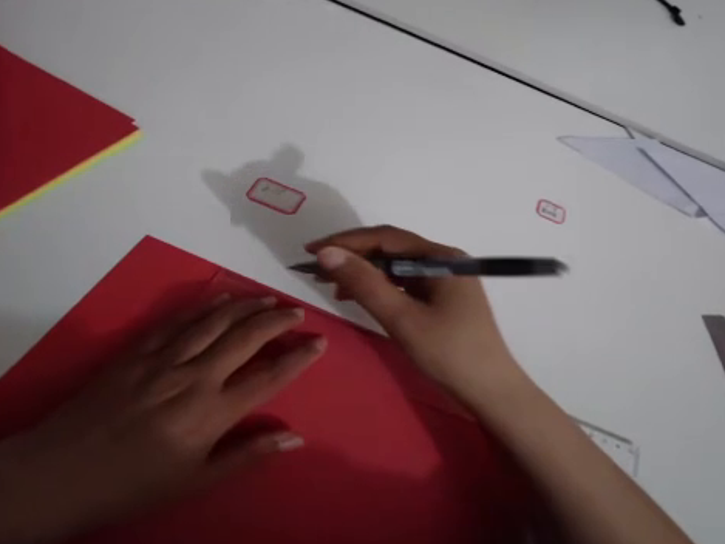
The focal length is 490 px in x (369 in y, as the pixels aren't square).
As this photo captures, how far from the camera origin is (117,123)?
30.0 centimetres

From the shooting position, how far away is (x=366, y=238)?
0.818 feet

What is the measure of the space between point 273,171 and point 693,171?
1.445 feet

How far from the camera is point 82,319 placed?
0.914ft

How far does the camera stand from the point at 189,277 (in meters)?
0.303

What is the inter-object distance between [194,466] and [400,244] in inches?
6.16

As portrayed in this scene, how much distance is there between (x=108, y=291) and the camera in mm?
289

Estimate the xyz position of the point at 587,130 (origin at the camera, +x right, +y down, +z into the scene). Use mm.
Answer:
(225, -185, 457)

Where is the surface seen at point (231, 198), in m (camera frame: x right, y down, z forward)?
(-0.089, -0.066, 0.324)

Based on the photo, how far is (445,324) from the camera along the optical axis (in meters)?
0.242

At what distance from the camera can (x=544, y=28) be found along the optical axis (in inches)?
19.03

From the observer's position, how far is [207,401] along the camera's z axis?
256 mm

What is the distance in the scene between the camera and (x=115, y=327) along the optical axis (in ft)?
0.904

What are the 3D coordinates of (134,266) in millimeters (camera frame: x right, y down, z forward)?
(-134, -7, 296)
